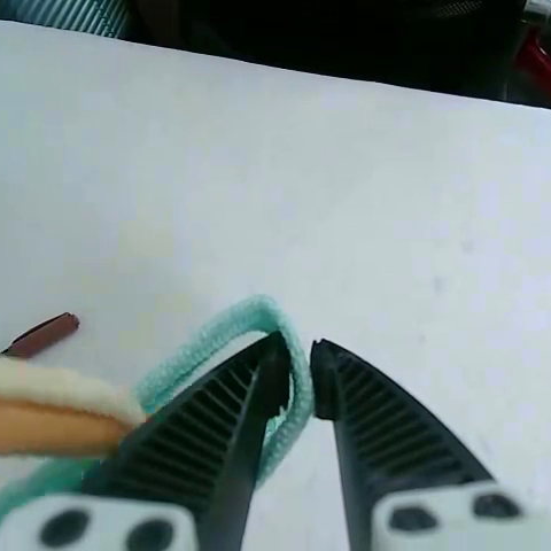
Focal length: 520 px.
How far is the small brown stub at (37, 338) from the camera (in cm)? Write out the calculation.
True span ≈ 4.5 cm
Opposite edges: (8, 356), (76, 317)
Span in pixels = √((76 - 8)² + (356 - 317)²) = 78 px
Depth = focal length · true span / span in pixels = 520 · 4.5 / 78 = 30.0 cm
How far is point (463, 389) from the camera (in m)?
0.304
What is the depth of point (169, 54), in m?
0.362
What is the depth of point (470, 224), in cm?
32.5
